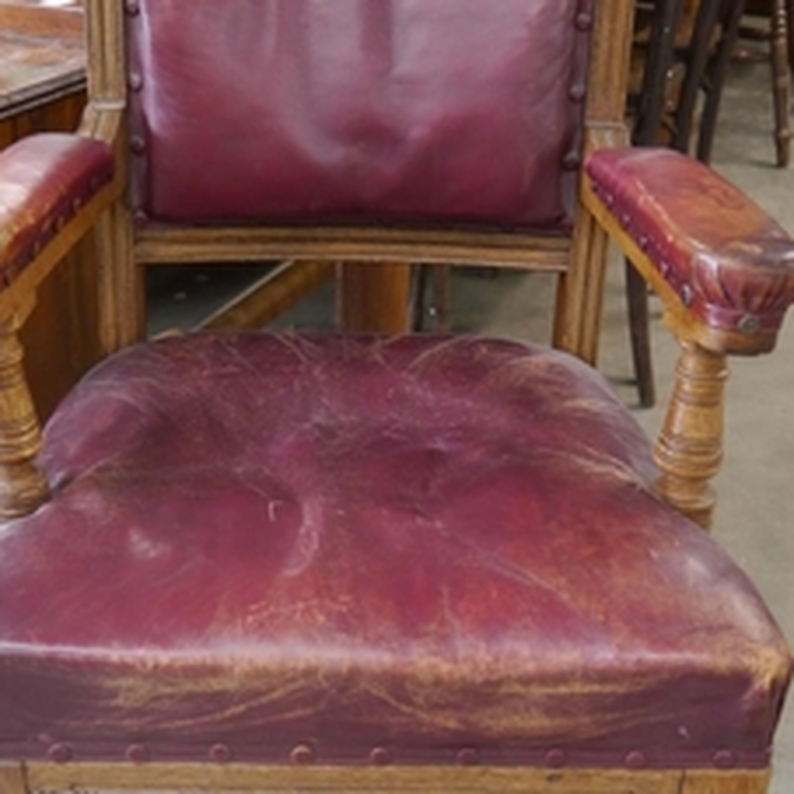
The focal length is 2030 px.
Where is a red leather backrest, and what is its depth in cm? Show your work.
Position in the image: (358, 75)
Endpoints: (127, 68), (585, 82)
Apparent span = √((585 - 127)² + (82 - 68)²) = 458 px
Actual span ≈ 38.6 cm
Distance = focal length × actual span / apparent span = 2030 × 38.6 / 458 = 171.1 cm
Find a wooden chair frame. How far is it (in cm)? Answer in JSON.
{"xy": [43, 229], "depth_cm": 147.3}
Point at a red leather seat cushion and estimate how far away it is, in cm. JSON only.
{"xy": [348, 571], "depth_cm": 140.0}
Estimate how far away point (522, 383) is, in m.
1.67
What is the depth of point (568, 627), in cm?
136.7
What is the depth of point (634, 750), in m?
1.39
